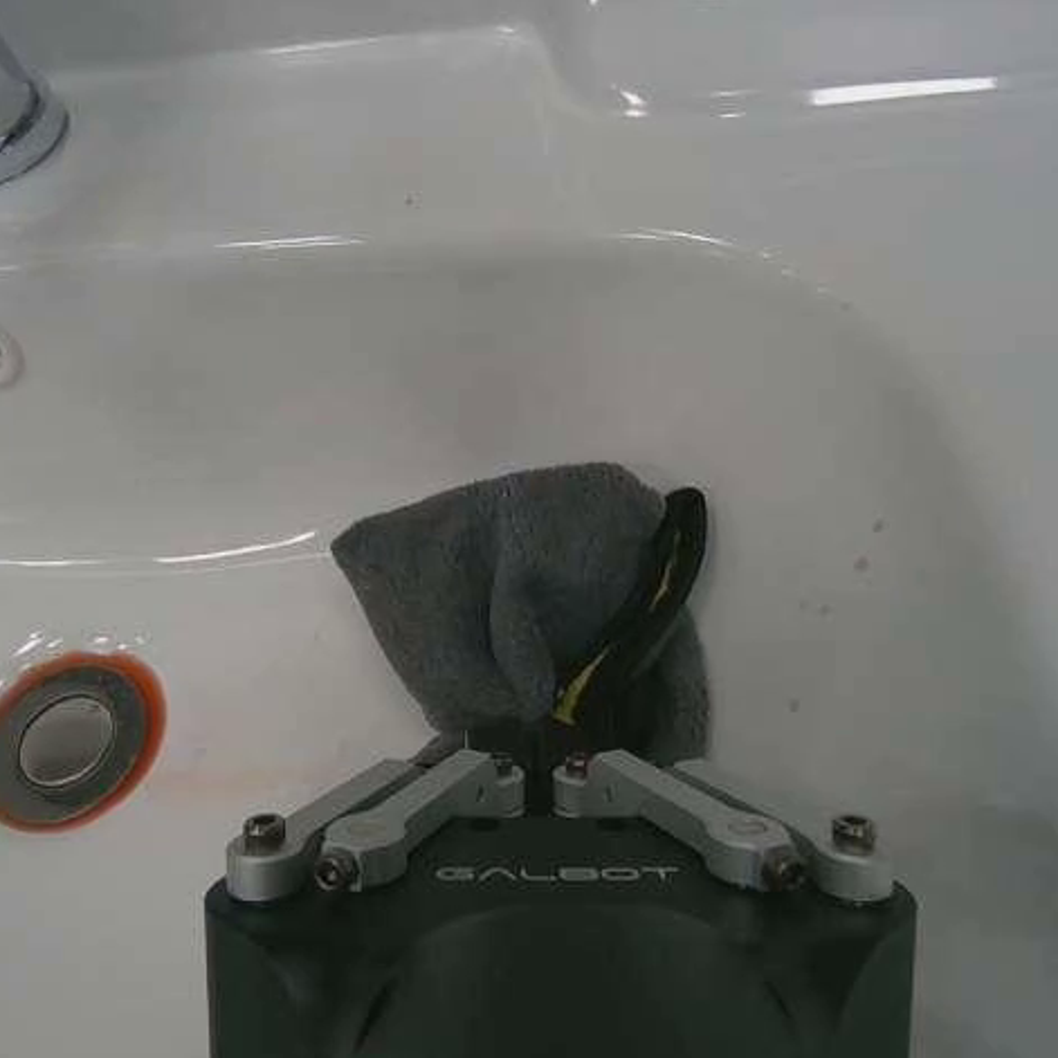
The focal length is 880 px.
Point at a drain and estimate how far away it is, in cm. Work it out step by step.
Location: (68, 746)
Edges: (69, 657), (69, 825)
Size in the image = 825 - 657 = 168 px
Real size ≈ 6.2 cm
Distance = focal length * real size / size in the image = 880 * 6.2 / 168 = 32.5 cm
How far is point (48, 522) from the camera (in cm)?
32.2
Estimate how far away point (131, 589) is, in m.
0.33
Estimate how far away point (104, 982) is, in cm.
26.4
